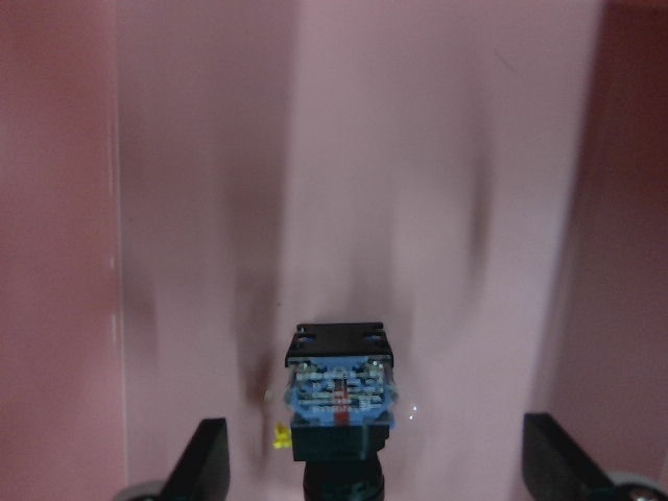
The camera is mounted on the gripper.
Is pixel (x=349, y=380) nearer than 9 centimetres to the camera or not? no
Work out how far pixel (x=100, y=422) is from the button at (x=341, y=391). 9.1 centimetres
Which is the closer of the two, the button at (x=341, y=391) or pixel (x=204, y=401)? the button at (x=341, y=391)
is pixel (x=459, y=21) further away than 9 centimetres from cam yes
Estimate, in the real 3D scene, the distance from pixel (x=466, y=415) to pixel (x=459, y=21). 14.2 centimetres
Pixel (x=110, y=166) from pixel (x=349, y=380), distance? 10.7 centimetres
